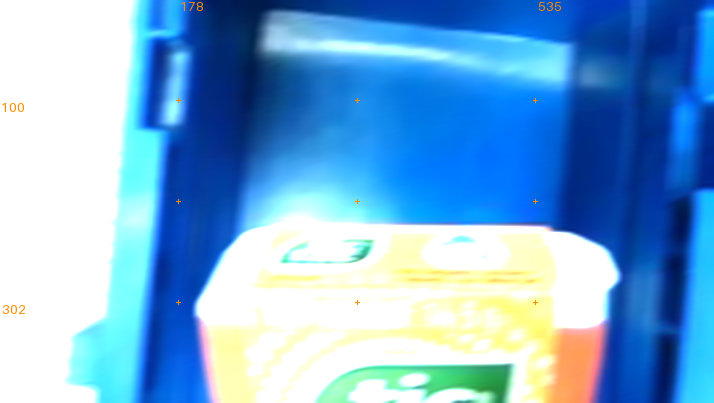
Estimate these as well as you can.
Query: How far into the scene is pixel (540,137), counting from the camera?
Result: ~8 in
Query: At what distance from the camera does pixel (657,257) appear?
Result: ~6 in
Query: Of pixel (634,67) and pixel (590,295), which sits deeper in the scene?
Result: Pixel (634,67)
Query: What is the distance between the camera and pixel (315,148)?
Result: ~8 in
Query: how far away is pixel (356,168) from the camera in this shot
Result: ~8 in
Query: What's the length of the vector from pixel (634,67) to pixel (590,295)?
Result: ~4 in
